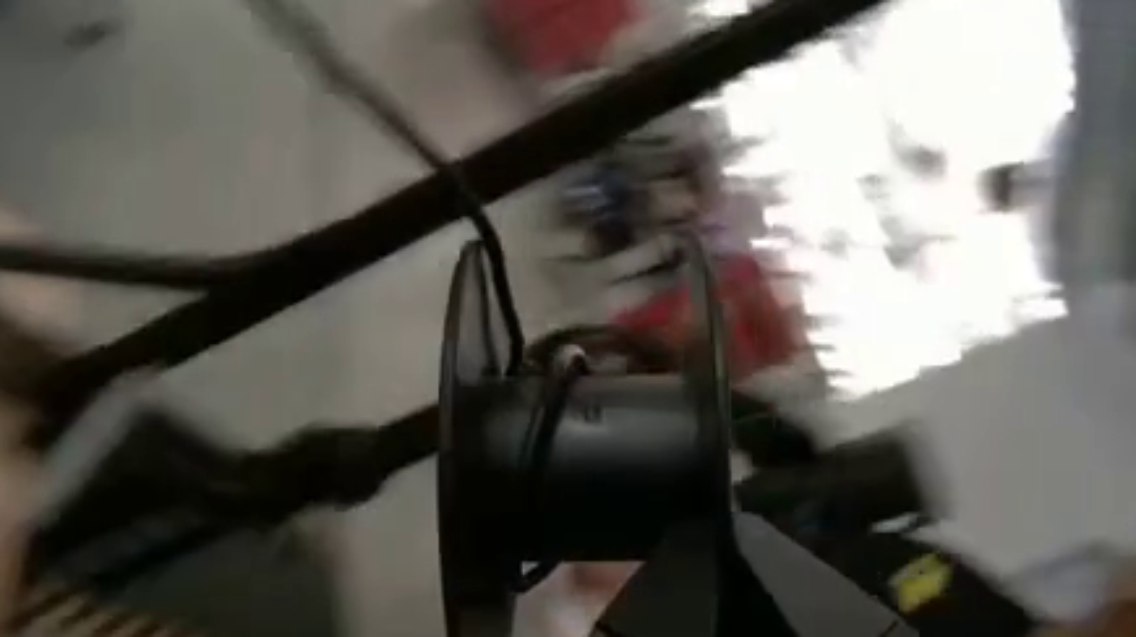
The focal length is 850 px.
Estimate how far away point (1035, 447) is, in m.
3.145
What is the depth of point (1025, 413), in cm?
322.3
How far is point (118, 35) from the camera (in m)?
2.496
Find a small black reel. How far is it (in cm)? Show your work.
Position in the image: (622, 473)
Endpoints: (436, 477), (729, 469)
Size in the image = √((729 - 436)² + (477 - 469)²) = 293 px
Real size ≈ 3.8 cm
Depth = focal length · real size / size in the image = 850 · 3.8 / 293 = 11.0 cm
